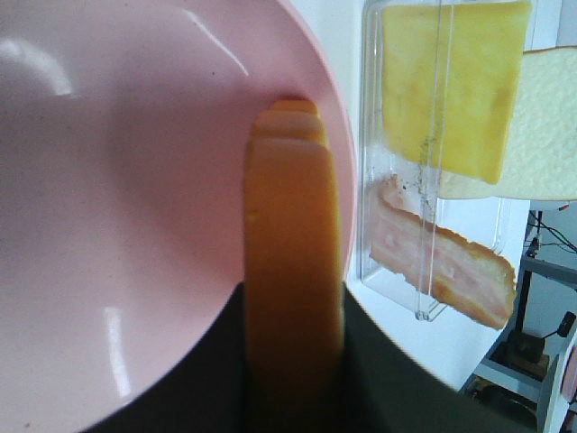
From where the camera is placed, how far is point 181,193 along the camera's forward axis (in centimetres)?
17.4

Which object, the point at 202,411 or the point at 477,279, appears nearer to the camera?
the point at 202,411

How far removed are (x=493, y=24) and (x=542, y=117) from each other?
0.127 metres

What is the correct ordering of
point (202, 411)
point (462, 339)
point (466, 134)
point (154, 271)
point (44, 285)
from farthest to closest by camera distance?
1. point (462, 339)
2. point (466, 134)
3. point (154, 271)
4. point (44, 285)
5. point (202, 411)

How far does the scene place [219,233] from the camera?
19.3cm

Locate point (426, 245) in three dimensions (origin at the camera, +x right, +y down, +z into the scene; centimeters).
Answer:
(7.8, 2.7, 24.9)

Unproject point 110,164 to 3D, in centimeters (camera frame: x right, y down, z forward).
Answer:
(-5.9, -1.1, 15.0)

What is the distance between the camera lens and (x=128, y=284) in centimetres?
16.5

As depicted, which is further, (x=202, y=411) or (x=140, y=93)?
(x=140, y=93)

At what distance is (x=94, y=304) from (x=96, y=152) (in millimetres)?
54

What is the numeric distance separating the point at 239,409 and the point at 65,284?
0.326ft

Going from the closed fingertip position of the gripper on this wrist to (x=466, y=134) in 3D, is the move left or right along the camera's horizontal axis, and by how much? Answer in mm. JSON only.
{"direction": "right", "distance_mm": 87}

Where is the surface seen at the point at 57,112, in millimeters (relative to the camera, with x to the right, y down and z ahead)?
(-68, -25, 134)

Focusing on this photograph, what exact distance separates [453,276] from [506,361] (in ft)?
13.152

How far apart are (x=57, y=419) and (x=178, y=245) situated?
0.071 metres

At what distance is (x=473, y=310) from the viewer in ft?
0.775

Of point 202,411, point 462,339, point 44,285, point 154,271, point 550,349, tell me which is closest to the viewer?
point 202,411

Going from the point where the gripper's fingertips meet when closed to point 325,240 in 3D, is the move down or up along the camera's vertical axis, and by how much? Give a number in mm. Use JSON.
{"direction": "up", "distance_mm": 24}

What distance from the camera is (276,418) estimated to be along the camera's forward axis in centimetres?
7.9

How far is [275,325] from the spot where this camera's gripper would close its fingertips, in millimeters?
42

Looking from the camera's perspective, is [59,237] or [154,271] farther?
[154,271]

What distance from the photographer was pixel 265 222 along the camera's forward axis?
81mm

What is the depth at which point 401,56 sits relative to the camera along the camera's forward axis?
0.777 ft

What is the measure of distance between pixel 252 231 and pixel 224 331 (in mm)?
24

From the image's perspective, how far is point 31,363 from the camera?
145mm

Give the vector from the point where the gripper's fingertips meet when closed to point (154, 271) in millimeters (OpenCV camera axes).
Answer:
(-51, -3, 52)

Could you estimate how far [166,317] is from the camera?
0.594ft
